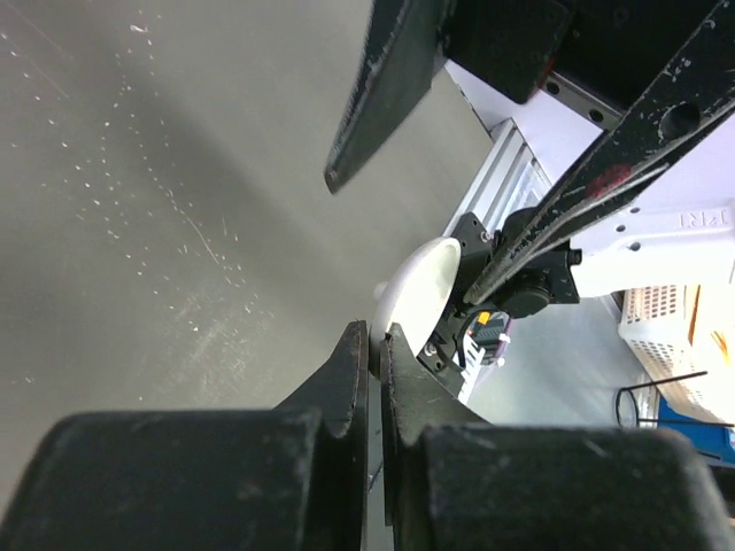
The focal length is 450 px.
Measured from the camera, the point at column 2, row 191 sits behind the point at column 612, row 168 by 12.8 cm.
Looking at the point at column 270, row 162 and the point at column 535, row 24, the camera sits closer to the point at column 535, row 24.
From the viewpoint of this photo, the point at column 710, row 336 is 78.2 cm away.
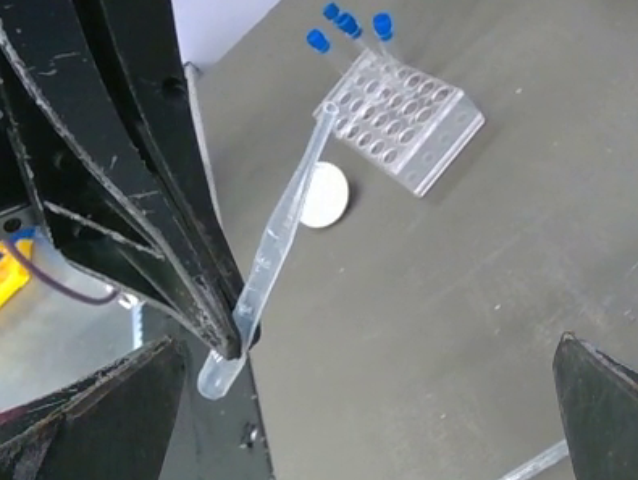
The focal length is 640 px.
Measured from the camera, the point at column 291, row 115 sits behind the point at column 561, row 464 by 33.4 cm.
Looking at the point at column 191, row 359 and the point at column 516, row 243, the camera sits closer to the point at column 516, row 243.
From the viewpoint of this photo, the point at column 385, row 416 is 39.3 cm away.
